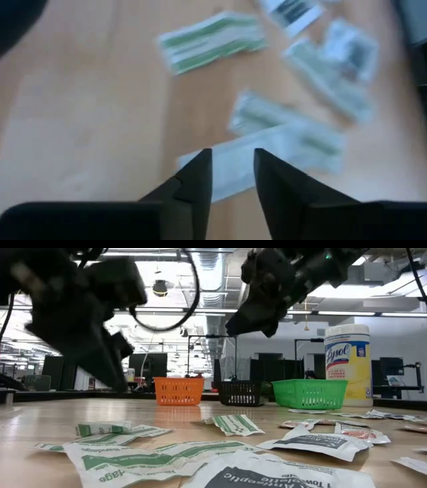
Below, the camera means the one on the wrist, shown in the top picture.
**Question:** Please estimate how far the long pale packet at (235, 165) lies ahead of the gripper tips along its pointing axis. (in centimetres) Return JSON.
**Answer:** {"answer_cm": 2.9}

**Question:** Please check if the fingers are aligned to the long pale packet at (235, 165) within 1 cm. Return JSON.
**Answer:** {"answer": false}

